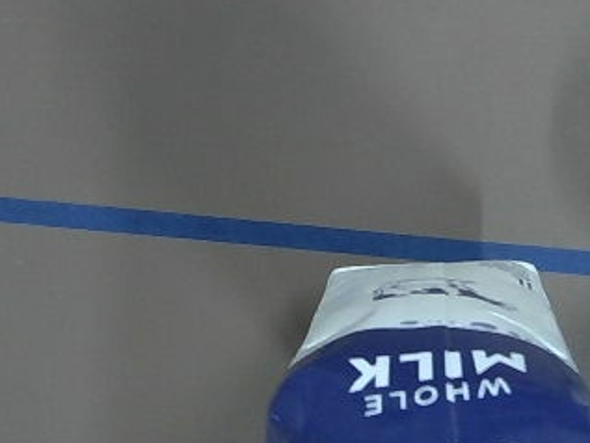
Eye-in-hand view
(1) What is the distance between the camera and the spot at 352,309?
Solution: 8.5 inches.
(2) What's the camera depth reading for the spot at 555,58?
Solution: 12.8 inches.
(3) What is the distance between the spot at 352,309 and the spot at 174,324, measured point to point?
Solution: 6.0 inches.
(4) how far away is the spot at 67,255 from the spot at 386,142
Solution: 5.2 inches.
